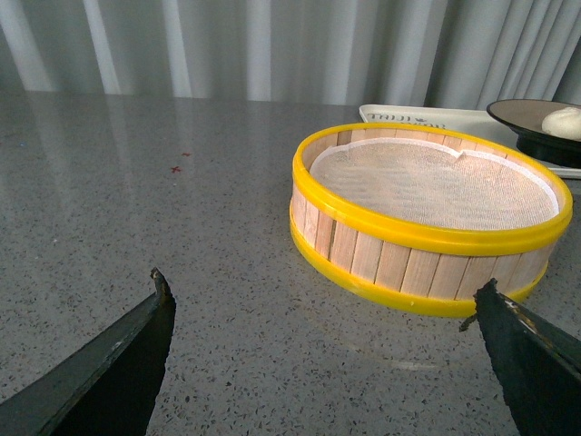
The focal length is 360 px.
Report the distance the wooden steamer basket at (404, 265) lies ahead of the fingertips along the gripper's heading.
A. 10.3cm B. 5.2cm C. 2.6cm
A. 10.3cm
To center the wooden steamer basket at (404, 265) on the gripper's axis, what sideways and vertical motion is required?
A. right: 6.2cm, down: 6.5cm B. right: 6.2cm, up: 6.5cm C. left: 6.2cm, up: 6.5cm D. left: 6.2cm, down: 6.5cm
A. right: 6.2cm, down: 6.5cm
